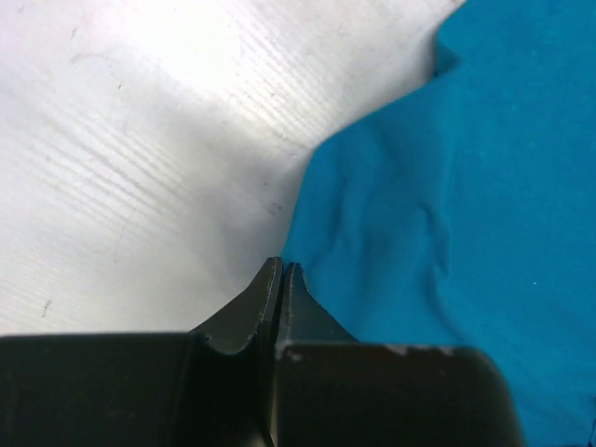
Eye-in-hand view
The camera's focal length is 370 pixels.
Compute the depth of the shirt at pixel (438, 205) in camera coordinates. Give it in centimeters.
19.4 cm
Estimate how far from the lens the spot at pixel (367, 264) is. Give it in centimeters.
19.8 cm
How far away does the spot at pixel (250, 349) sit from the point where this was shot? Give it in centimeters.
6.3 cm
